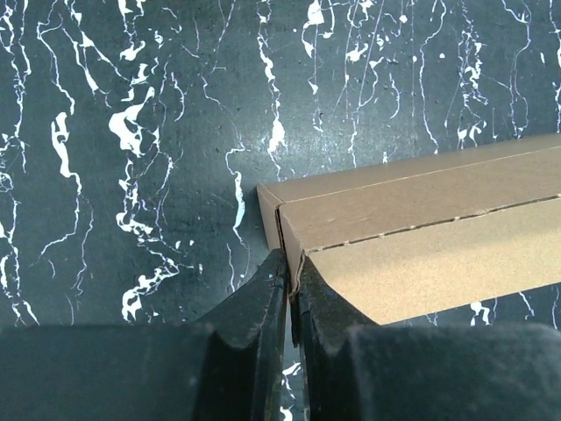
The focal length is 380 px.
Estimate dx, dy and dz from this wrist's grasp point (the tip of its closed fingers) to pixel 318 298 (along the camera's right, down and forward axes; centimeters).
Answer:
(0.6, 0.3, -5.3)

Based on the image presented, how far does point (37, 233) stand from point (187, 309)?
139mm

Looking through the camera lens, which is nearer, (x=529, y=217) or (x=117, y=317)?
(x=529, y=217)

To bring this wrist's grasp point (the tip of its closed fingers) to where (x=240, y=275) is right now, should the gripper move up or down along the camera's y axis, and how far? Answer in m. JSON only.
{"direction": "down", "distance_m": 0.039}

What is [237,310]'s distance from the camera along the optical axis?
0.088 m

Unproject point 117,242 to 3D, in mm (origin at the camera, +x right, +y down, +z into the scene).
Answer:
(-138, 27, 328)

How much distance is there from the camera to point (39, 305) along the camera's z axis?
12.87 inches

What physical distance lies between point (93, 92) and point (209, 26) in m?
0.110

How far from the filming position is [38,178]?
0.318m

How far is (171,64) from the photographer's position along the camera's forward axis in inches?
12.57

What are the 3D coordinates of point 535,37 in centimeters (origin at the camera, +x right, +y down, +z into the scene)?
(24.1, -16.4, 34.6)

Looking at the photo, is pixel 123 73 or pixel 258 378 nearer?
pixel 258 378

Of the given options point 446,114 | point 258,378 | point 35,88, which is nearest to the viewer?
point 258,378

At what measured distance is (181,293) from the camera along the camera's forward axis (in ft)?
1.106

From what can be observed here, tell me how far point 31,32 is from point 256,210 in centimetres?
22.8

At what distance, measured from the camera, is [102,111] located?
1.042 feet

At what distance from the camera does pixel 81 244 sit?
0.326m

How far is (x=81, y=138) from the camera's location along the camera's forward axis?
318 millimetres

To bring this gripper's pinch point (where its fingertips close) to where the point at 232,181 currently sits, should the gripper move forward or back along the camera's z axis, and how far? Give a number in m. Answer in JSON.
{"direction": "forward", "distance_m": 0.183}

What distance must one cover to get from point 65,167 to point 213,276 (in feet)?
0.501

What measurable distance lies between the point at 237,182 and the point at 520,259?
0.740 ft

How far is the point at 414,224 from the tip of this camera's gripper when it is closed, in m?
0.055

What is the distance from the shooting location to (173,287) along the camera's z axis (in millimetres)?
336

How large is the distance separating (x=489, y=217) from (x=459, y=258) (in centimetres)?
2.2

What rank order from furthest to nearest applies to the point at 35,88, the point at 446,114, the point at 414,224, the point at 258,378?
1. the point at 446,114
2. the point at 35,88
3. the point at 414,224
4. the point at 258,378

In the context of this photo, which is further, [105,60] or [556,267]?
[105,60]

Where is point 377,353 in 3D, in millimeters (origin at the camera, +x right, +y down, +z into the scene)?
(9, 13, 33)
